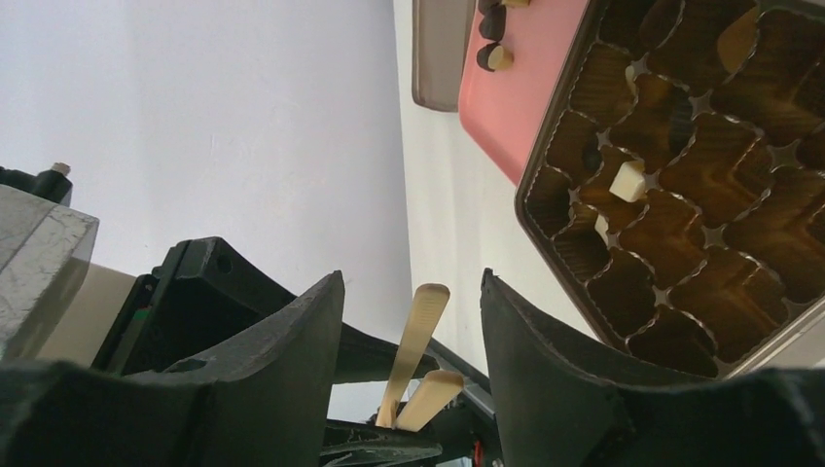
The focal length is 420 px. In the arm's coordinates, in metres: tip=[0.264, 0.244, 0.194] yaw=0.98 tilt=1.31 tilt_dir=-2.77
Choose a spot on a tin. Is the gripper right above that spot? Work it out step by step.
Tin: pixel (725, 146)
Where the gripper would land: (411, 281)
Offset right in the picture ≈ -0.007 m (measured parallel to the ground, though from here the point appears right of the landing spot)
Offset up in the picture ≈ 0.042 m
Picture right, in the arm's axes = (cos(yaw), sin(yaw)) = (cos(0.98), sin(0.98)) = (0.557, 0.830)
Picture up, in the arm's axes = (-sin(yaw), cos(yaw)) = (-0.830, 0.557)
Move = offset right × picture right + offset up × picture up = -0.007 × (0.557, 0.830) + 0.042 × (-0.830, 0.557) = (-0.039, 0.018) m
Target = tip + move = (0.264, 0.244) + (-0.039, 0.018) = (0.225, 0.262) m
Distance to move = √((-0.039)² + 0.018²) = 0.043 m
Lined up (within 0.02 m)? 0.043 ≥ 0.02, so no
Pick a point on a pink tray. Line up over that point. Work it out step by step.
Pink tray: pixel (511, 102)
Where the gripper would land: (411, 281)
Offset right in the picture ≈ -0.257 m (measured parallel to the ground, though from here the point appears right of the landing spot)
Offset up in the picture ≈ 0.061 m
Picture right, in the arm's axes = (cos(yaw), sin(yaw)) = (cos(0.98), sin(0.98)) = (0.557, 0.830)
Picture up, in the arm's axes = (-sin(yaw), cos(yaw)) = (-0.830, 0.557)
Move = offset right × picture right + offset up × picture up = -0.257 × (0.557, 0.830) + 0.061 × (-0.830, 0.557) = (-0.194, -0.179) m
Target = tip + move = (0.264, 0.244) + (-0.194, -0.179) = (0.070, 0.065) m
Distance to move = √((-0.194)² + (-0.179)²) = 0.264 m
Lined up already (within 0.02 m)? 0.264 ≥ 0.02, so no
